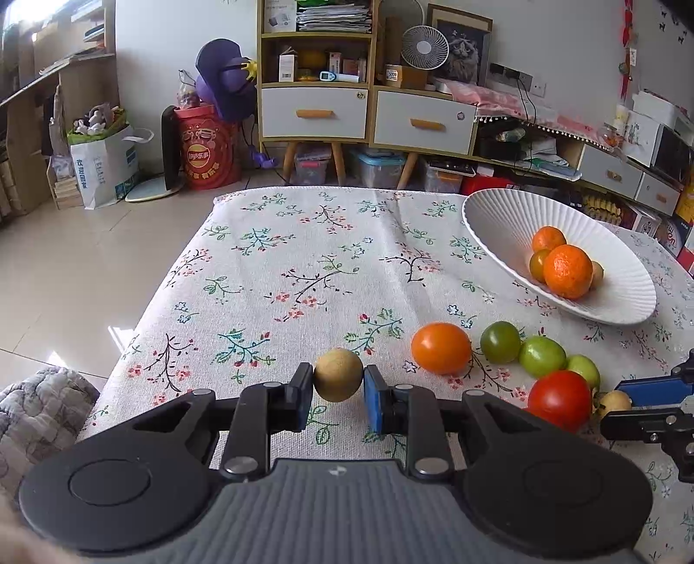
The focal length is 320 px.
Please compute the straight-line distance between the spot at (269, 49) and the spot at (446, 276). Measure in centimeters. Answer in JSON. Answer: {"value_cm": 108.2}
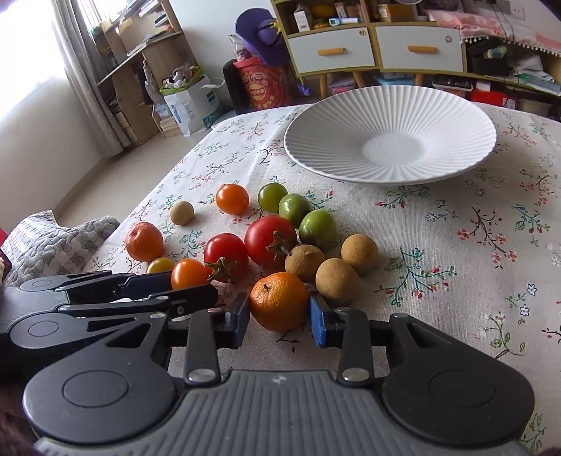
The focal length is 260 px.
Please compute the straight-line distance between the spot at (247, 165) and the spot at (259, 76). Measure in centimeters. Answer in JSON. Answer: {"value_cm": 111.4}
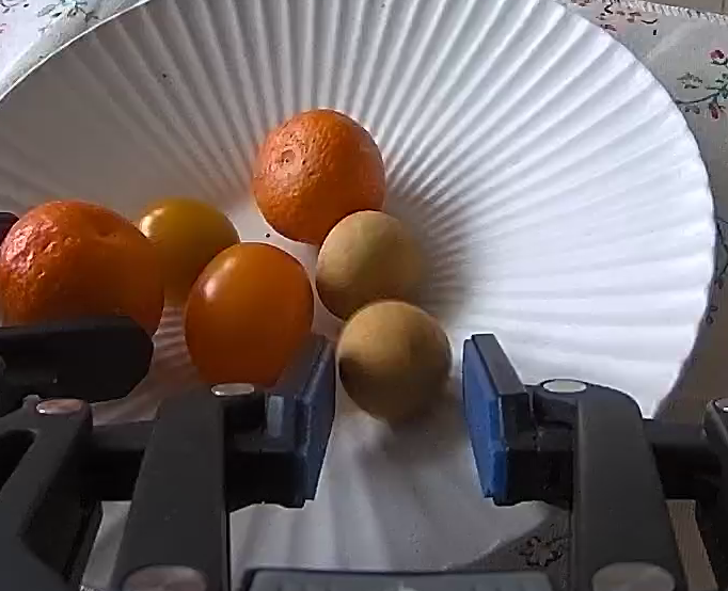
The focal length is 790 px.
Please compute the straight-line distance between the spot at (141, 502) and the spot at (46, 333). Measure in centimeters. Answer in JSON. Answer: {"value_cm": 8.3}
